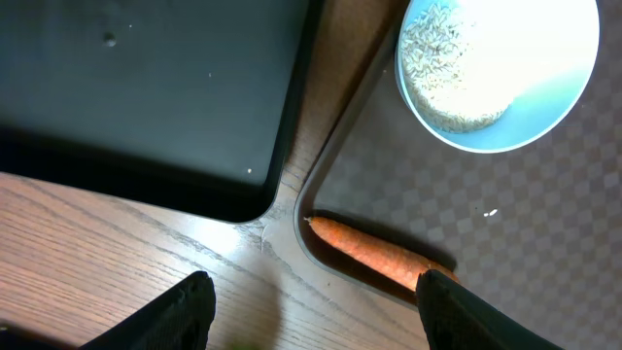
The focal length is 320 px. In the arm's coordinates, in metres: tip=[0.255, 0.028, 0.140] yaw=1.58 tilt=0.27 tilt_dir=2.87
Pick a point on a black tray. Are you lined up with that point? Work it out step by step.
Black tray: pixel (152, 87)
Where the gripper would land: (297, 180)
Gap right in the picture ≈ -0.101 m
Gap up in the picture ≈ 0.069 m
Picture right, in the arm's axes = (cos(yaw), sin(yaw)) = (cos(1.58), sin(1.58)) = (-0.009, 1.000)
Picture up, in the arm's axes = (-sin(yaw), cos(yaw)) = (-1.000, -0.009)
Move = gap right × picture right + gap up × picture up = -0.101 × (-0.009, 1.000) + 0.069 × (-1.000, -0.009) = (-0.068, -0.102) m
New position = tip + move = (0.255, 0.028) + (-0.068, -0.102) = (0.187, -0.074) m
Length of the move = √((-0.068)² + (-0.102)²) = 0.123 m
Lined up (within 0.02 m)? 0.123 ≥ 0.02, so no
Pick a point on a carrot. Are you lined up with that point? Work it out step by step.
Carrot: pixel (400, 263)
Where the gripper would land: (297, 180)
Gap right in the picture ≈ 0.075 m
Gap up in the picture ≈ -0.058 m
Picture right, in the arm's axes = (cos(yaw), sin(yaw)) = (cos(1.58), sin(1.58)) = (-0.009, 1.000)
Picture up, in the arm's axes = (-sin(yaw), cos(yaw)) = (-1.000, -0.009)
Move = gap right × picture right + gap up × picture up = 0.075 × (-0.009, 1.000) + (-0.058) × (-1.000, -0.009) = (0.057, 0.076) m
New position = tip + move = (0.255, 0.028) + (0.057, 0.076) = (0.312, 0.104) m
Length of the move = √(0.057² + 0.076²) = 0.095 m
Lined up (within 0.02 m)? 0.095 ≥ 0.02, so no
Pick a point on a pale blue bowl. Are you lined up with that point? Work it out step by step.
Pale blue bowl: pixel (560, 30)
Where the gripper would land: (297, 180)
Gap right in the picture ≈ 0.163 m
Gap up in the picture ≈ 0.104 m
Picture right, in the arm's axes = (cos(yaw), sin(yaw)) = (cos(1.58), sin(1.58)) = (-0.009, 1.000)
Picture up, in the arm's axes = (-sin(yaw), cos(yaw)) = (-1.000, -0.009)
Move = gap right × picture right + gap up × picture up = 0.163 × (-0.009, 1.000) + 0.104 × (-1.000, -0.009) = (-0.105, 0.162) m
New position = tip + move = (0.255, 0.028) + (-0.105, 0.162) = (0.150, 0.190) m
Length of the move = √((-0.105)² + 0.162²) = 0.193 m
Lined up (within 0.02 m)? 0.193 ≥ 0.02, so no
